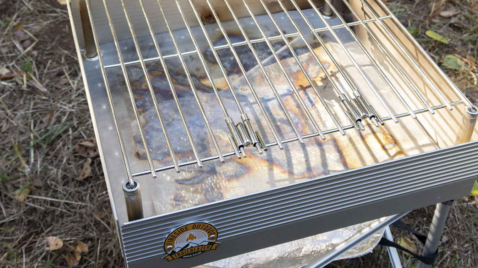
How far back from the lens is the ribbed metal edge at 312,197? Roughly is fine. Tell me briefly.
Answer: The depth is 616mm.
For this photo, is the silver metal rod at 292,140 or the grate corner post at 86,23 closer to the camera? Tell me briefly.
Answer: It looks like the silver metal rod is nearer.
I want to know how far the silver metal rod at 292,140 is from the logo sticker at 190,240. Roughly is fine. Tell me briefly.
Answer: I get 122mm.
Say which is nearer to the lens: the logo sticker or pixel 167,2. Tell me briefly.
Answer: It looks like the logo sticker is nearer.
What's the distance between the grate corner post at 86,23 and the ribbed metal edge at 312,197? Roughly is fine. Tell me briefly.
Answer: Close to 342mm.
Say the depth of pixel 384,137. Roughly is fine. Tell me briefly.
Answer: Somewhere near 747mm.
